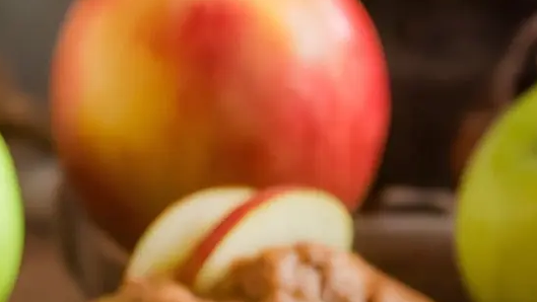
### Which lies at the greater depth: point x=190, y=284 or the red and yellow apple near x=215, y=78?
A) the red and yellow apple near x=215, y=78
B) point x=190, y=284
A

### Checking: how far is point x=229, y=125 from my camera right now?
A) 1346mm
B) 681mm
B

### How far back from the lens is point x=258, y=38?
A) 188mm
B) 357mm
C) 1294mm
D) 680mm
D

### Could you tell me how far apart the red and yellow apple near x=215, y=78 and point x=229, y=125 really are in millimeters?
11mm

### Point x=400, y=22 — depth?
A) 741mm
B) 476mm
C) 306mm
A

